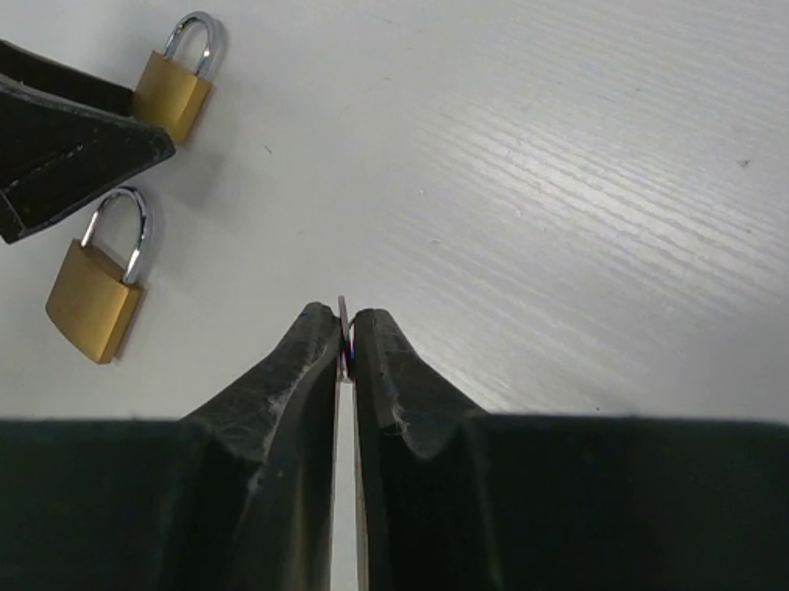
* **the brass padlock at pixel x=92, y=301 maximum length:** 3.9 inches.
* **camera depth of the brass padlock at pixel x=92, y=301:** 14.2 inches.
